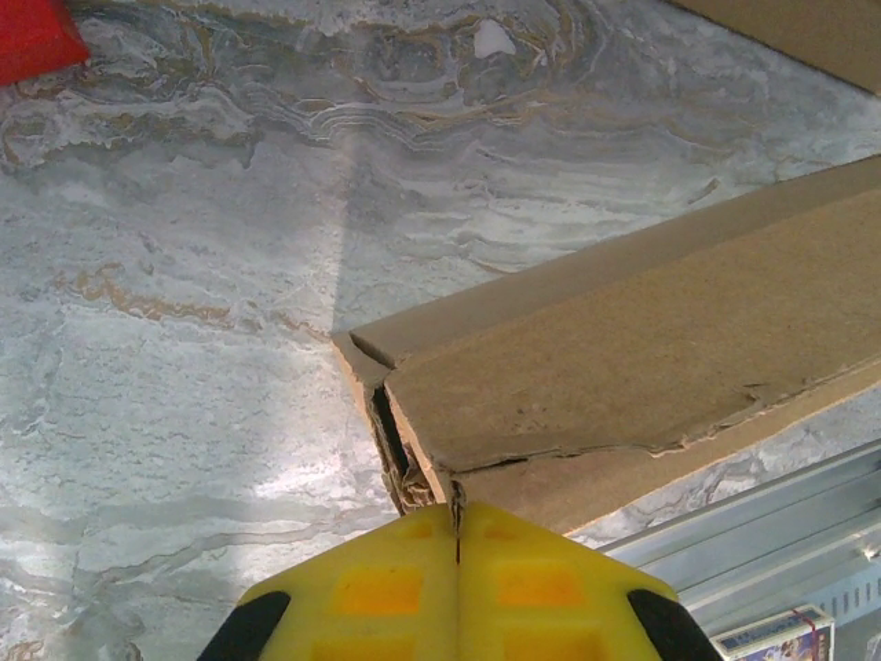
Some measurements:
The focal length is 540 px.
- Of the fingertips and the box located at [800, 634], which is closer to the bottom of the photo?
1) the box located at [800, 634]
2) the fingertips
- 1
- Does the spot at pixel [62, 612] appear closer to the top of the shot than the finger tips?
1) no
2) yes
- 1
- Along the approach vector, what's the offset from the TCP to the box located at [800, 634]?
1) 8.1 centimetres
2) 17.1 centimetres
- 2
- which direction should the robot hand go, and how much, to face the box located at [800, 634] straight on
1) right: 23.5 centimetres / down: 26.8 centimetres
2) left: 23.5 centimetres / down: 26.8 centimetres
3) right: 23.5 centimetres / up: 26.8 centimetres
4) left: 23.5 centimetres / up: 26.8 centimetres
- 1
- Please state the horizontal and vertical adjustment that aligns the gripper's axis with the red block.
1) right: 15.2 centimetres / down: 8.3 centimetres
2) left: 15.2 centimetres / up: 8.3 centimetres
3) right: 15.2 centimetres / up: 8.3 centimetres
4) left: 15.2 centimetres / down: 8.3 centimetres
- 2
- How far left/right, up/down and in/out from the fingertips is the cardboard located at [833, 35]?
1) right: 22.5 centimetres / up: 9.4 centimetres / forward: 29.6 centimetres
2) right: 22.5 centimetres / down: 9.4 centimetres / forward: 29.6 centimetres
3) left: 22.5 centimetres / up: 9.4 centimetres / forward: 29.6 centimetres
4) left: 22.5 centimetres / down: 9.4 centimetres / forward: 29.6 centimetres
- 1
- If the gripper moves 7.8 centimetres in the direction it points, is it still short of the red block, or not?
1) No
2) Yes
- 2
